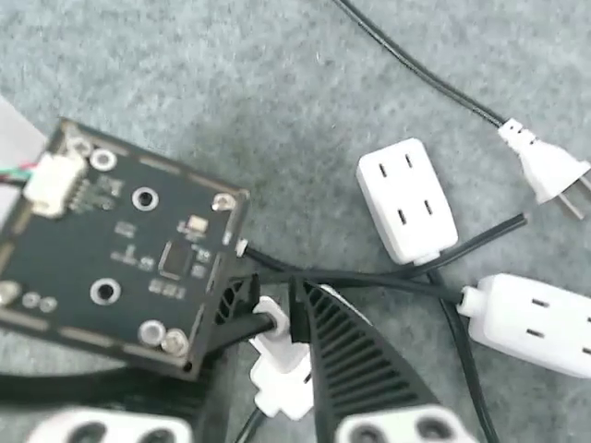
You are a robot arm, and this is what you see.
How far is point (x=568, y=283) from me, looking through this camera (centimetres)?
18.6
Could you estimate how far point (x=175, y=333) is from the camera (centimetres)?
8.4
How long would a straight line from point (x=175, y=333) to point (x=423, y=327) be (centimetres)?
13.2
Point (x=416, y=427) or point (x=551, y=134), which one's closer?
point (x=416, y=427)
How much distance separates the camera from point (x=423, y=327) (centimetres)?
18.7
